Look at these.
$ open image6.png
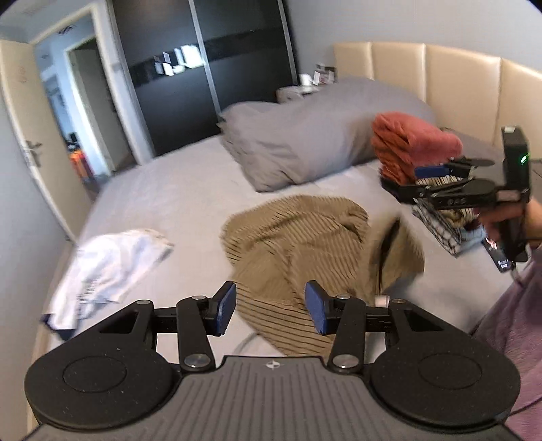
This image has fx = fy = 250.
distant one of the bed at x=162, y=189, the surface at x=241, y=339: bed at x=162, y=189
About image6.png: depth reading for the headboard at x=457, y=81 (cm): 85.7
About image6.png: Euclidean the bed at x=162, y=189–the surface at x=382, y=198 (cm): 98.3
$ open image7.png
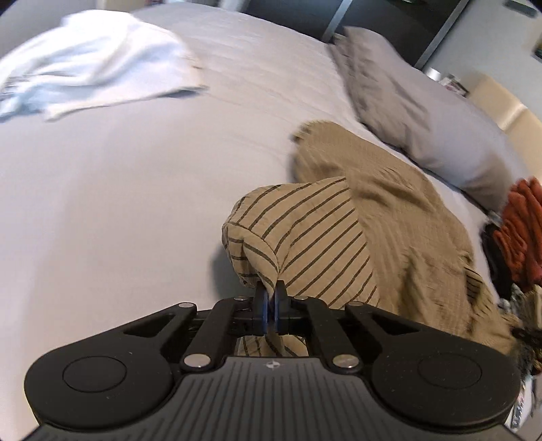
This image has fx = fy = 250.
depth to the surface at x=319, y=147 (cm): 37.9
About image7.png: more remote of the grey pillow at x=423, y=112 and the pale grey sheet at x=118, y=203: grey pillow
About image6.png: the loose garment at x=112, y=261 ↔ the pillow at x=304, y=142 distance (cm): 82.3
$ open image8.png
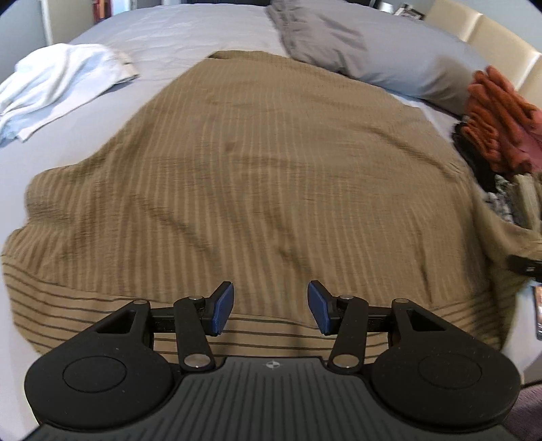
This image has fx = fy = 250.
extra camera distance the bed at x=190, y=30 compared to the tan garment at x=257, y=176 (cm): 30.0
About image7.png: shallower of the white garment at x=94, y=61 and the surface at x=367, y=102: white garment at x=94, y=61
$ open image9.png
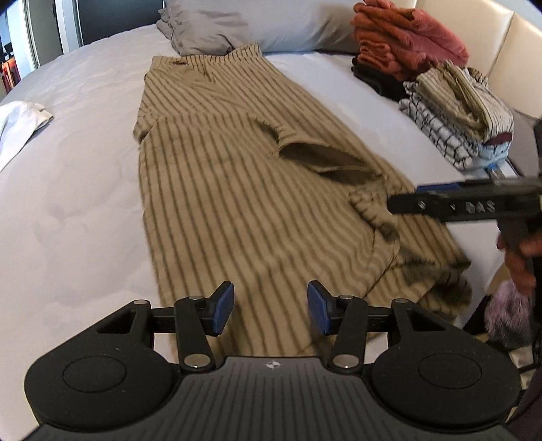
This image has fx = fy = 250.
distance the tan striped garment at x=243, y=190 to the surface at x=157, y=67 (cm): 47.8
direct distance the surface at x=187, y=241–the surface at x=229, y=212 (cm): 5.0
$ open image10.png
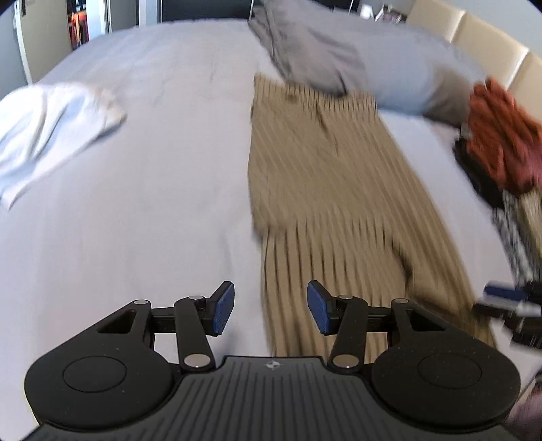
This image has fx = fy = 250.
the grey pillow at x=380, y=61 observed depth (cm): 51.4
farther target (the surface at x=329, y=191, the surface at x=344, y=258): surface at x=329, y=191
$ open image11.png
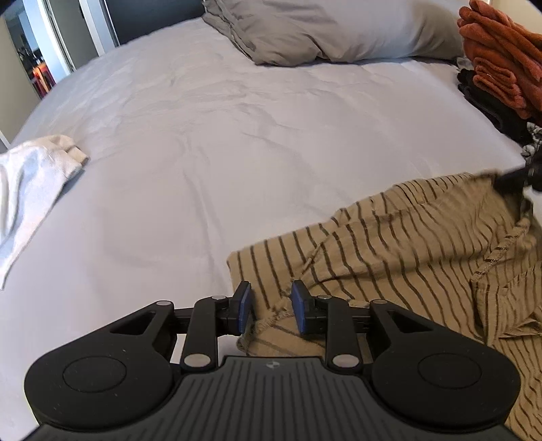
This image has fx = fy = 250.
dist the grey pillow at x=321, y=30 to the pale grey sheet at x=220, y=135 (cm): 36.1
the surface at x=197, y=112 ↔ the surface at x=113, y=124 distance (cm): 18.7
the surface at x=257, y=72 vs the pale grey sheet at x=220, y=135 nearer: pale grey sheet at x=220, y=135
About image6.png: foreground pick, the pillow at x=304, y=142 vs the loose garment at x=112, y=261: loose garment
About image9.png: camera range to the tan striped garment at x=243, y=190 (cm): 26.0
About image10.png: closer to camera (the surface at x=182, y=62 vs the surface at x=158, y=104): surface at x=158, y=104
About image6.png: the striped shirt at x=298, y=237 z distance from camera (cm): 66.8
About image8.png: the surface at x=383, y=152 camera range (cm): 39.7
